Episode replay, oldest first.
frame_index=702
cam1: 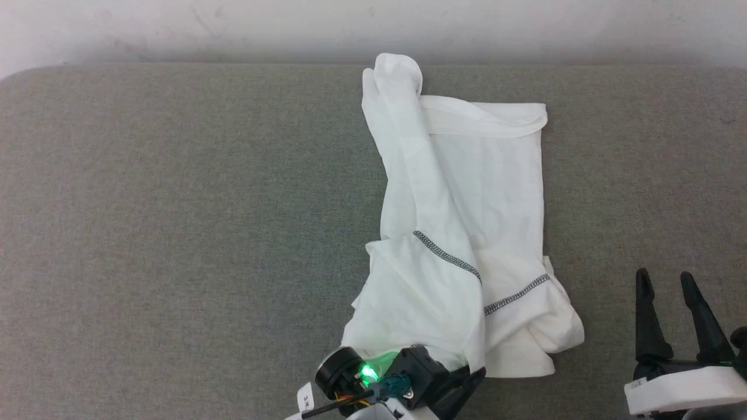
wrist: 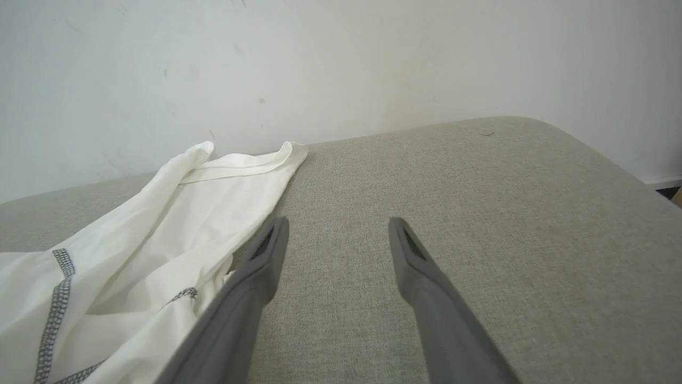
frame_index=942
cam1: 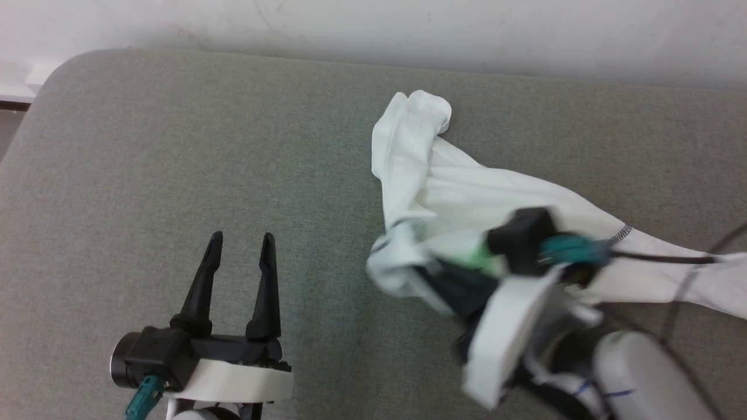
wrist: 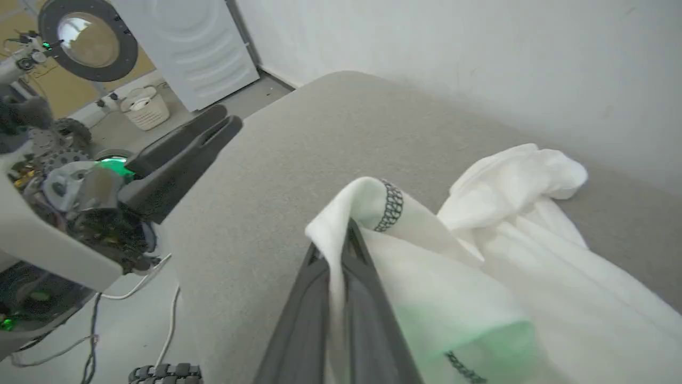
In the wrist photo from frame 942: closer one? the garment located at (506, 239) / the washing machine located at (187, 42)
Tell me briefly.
The garment is closer.
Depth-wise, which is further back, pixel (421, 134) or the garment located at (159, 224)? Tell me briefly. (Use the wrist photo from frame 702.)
My answer is pixel (421, 134).
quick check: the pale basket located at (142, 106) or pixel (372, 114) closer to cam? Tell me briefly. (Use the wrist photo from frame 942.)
Pixel (372, 114).
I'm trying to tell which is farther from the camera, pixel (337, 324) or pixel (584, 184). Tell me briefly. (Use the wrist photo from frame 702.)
That's pixel (584, 184).
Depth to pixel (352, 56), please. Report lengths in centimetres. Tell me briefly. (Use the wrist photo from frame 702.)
It's 44 cm away.
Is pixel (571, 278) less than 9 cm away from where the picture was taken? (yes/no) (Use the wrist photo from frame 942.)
no
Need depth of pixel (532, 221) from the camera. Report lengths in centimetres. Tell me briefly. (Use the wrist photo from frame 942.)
I'd say 24 cm.
